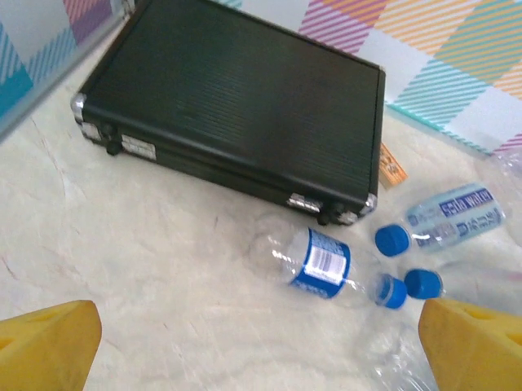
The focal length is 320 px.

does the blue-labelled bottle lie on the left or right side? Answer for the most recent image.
right

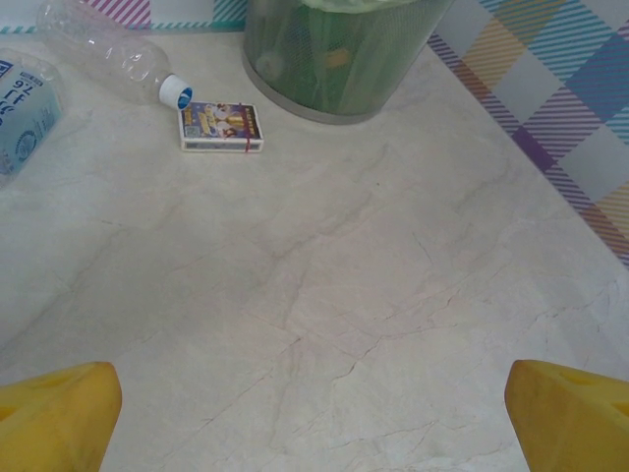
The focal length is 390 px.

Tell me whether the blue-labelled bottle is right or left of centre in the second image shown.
left

